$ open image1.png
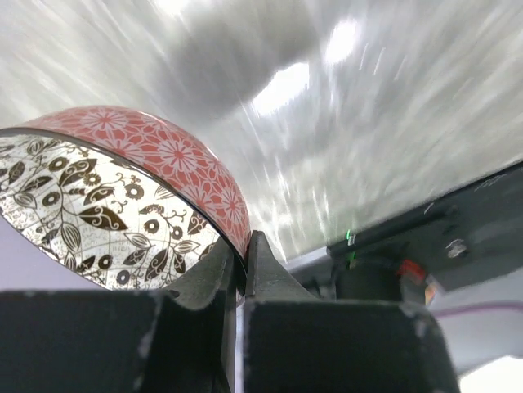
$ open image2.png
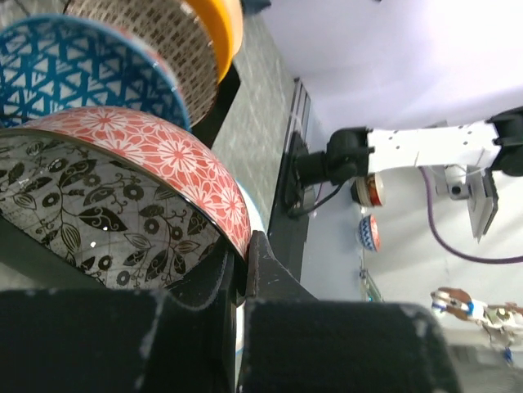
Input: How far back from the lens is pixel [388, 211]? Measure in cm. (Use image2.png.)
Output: around 124.7 centimeters
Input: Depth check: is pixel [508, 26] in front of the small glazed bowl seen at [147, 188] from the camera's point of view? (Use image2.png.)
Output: nope
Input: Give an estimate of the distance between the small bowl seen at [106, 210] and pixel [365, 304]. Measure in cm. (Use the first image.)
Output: around 17.3 centimeters
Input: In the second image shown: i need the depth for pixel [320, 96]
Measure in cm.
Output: around 82.8 centimeters
